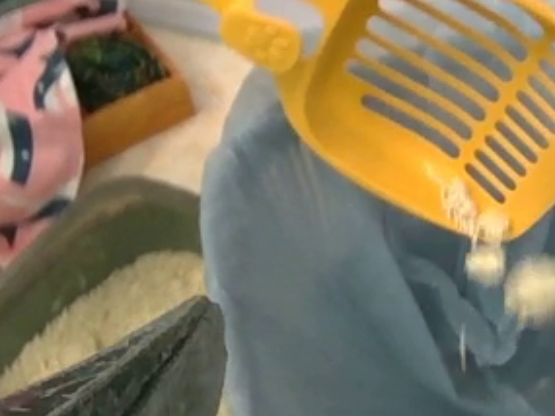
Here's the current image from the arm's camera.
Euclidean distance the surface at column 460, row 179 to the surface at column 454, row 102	1.2in
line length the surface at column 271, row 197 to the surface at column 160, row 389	8.7in
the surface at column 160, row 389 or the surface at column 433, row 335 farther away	the surface at column 433, row 335
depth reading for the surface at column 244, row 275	12.0in
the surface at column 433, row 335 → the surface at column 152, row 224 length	11.8in
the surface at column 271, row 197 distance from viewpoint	13.3in
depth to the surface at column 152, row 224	25.6in
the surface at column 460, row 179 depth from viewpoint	12.4in
